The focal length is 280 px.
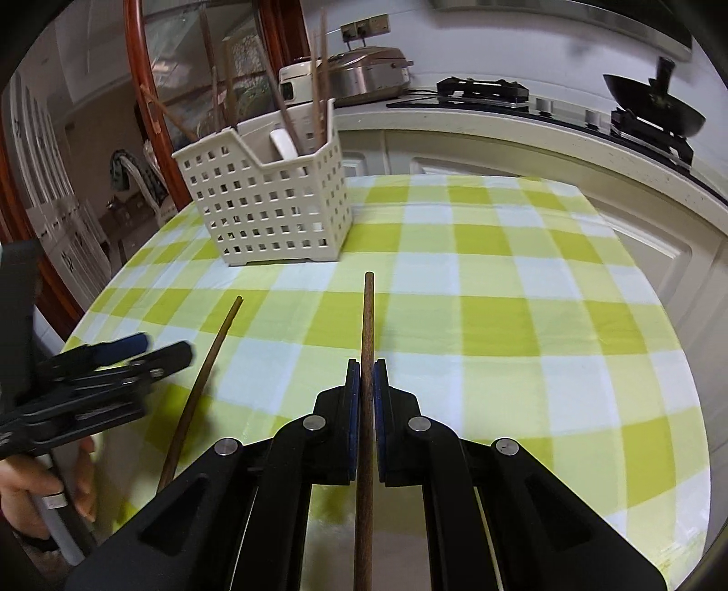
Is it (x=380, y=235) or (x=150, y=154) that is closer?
(x=380, y=235)

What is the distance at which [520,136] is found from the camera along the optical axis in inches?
13.64

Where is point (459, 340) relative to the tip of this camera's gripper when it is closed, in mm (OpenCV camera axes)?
(63, -9, 56)

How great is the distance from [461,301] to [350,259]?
0.115m

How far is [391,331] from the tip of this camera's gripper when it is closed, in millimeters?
75

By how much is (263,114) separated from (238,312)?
1398 millimetres

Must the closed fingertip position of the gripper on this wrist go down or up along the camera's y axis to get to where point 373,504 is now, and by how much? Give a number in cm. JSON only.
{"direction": "down", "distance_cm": 6.9}

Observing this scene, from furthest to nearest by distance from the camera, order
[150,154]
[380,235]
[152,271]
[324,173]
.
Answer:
[150,154] → [152,271] → [380,235] → [324,173]

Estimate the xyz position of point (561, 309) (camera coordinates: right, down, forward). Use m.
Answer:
(0.158, 0.007, 0.187)

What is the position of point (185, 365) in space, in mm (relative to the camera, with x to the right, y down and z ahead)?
(-123, 44, 160)

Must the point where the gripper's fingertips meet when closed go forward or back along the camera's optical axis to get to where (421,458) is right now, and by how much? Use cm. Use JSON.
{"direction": "back", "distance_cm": 6.0}

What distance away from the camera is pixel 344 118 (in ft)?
1.768

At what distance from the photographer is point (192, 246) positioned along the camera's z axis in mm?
369

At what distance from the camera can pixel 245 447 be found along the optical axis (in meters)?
0.069

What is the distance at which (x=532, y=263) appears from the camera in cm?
22.9

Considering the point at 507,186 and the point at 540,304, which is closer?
the point at 540,304

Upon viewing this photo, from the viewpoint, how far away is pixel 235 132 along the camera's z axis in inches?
7.15

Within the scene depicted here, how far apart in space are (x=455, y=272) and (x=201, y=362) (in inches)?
9.08

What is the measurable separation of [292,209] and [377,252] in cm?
9.2

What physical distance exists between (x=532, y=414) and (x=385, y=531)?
0.348ft

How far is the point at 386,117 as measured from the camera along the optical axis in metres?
0.477

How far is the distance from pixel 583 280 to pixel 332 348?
23.3 cm

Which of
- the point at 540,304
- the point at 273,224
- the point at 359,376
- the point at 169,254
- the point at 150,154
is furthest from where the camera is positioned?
the point at 150,154

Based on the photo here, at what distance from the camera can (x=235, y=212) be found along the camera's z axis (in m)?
0.242

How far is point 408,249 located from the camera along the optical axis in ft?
0.882

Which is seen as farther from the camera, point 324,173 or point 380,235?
point 380,235

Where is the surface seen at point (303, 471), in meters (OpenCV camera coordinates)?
(-0.016, 0.043, 0.060)
